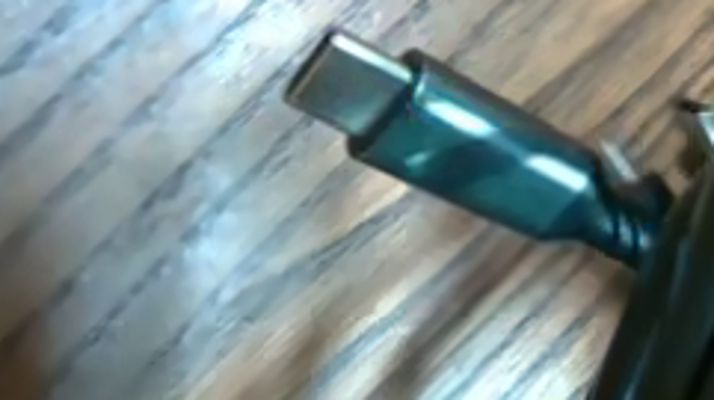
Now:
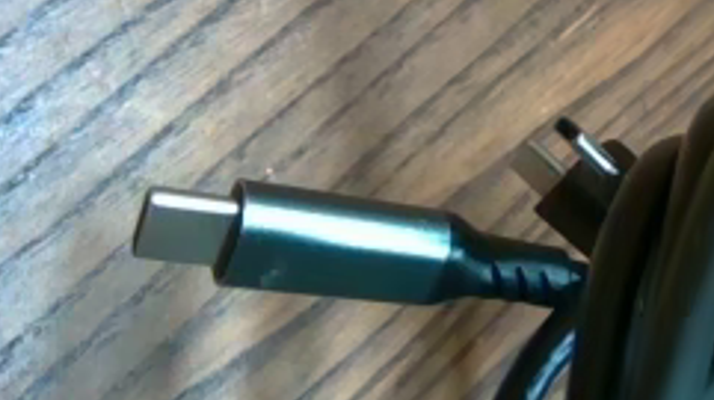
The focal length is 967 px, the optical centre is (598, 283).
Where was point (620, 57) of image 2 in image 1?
out of view
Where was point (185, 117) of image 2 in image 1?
out of view
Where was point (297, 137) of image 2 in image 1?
out of view
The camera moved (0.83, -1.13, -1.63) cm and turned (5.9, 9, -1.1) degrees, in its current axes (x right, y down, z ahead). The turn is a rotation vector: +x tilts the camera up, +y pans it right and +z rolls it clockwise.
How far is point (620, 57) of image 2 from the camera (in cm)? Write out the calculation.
Same point in image 1: out of view, so can't triangulate
Depth by eye ~ 19.0 cm
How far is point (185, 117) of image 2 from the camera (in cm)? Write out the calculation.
Same point in image 1: out of view, so can't triangulate
Depth by eye ~ 13.7 cm
